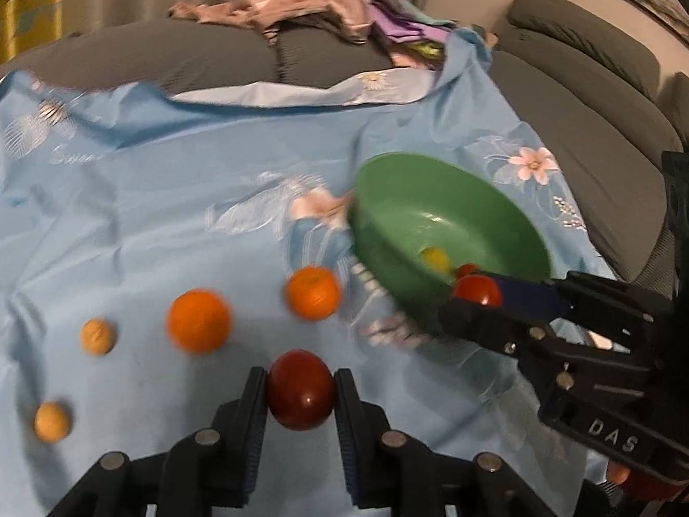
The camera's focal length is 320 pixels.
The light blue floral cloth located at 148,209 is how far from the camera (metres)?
approx. 0.29 metres
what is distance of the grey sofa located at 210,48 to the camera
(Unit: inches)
approx. 16 inches
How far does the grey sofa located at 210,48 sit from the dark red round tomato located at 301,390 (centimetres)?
approx. 56 centimetres
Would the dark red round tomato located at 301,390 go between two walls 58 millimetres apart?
yes
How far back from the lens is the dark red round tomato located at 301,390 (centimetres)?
approx. 10 centimetres
